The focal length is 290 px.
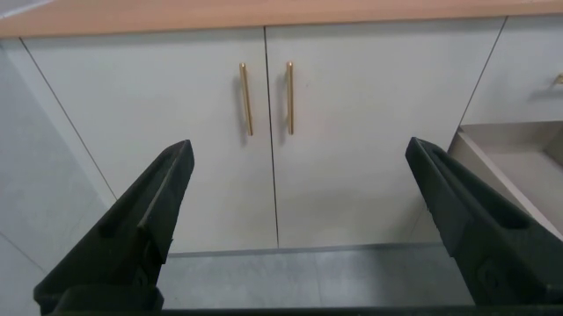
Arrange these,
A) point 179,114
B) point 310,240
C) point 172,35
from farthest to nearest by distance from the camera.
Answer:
point 310,240 → point 179,114 → point 172,35

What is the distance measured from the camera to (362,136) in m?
0.619

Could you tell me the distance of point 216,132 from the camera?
1.958 ft

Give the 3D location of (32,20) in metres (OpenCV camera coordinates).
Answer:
(-0.406, -0.240, 0.464)

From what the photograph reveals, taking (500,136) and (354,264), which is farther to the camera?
(354,264)

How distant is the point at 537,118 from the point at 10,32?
39.94 inches

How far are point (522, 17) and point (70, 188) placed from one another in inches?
36.50

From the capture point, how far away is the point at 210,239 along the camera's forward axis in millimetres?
836

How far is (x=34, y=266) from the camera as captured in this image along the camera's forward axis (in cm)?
52.8

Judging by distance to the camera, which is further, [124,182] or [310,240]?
[310,240]

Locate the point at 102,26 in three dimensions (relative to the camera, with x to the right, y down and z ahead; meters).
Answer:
(-0.283, -0.223, 0.451)

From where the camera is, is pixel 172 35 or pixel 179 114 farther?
pixel 179 114

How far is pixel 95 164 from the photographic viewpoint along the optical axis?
0.639m

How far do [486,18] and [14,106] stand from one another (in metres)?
0.831

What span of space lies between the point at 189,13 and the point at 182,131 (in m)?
0.227

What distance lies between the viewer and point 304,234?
2.780 feet

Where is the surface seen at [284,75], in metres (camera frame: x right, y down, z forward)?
(0.010, -0.165, 0.523)

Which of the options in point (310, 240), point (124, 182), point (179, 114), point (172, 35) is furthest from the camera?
point (310, 240)

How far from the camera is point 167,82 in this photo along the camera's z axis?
524 millimetres

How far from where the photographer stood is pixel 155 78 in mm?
517

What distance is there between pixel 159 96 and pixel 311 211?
473mm

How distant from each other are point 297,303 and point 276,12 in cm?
77.9

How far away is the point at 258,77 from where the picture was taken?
1.721 feet
